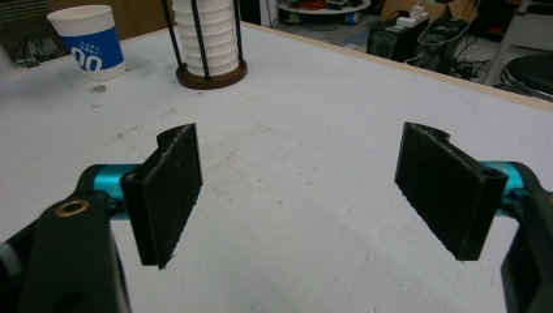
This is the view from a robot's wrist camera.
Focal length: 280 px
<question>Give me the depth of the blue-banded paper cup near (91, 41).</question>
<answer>390 mm</answer>
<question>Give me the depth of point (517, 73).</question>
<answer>867 mm</answer>
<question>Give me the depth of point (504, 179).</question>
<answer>69 mm</answer>
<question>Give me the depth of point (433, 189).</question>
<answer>90 mm</answer>
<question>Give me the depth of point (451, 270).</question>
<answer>186 mm</answer>
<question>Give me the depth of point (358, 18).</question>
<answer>2770 mm</answer>
